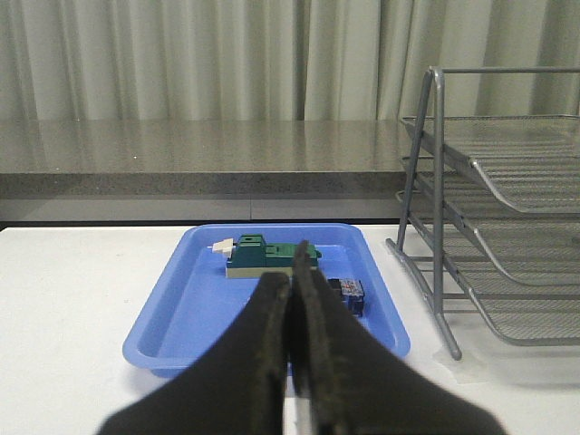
Depth-wise, which is further back, the surface at x=143, y=25 or the surface at x=39, y=344?
=> I'd go with the surface at x=143, y=25.
How far away from the viewer does the surface at x=366, y=215 sit? A rough figure will do.
=> It's roughly 77 centimeters from the lens.
what's the real distance the surface at x=537, y=207 to the surface at x=56, y=92
A rough figure will do.
=> Just about 129 centimeters.
Distance of the surface at x=56, y=92 from the lens? A rough figure will do.
=> 127 centimeters.
How far off is the surface at x=537, y=207 from whoever took this picture? A rough figure will do.
=> Around 37 centimeters.
What's the range from the camera to the surface at x=282, y=27? A rough figure will do.
=> Depth: 121 centimeters.
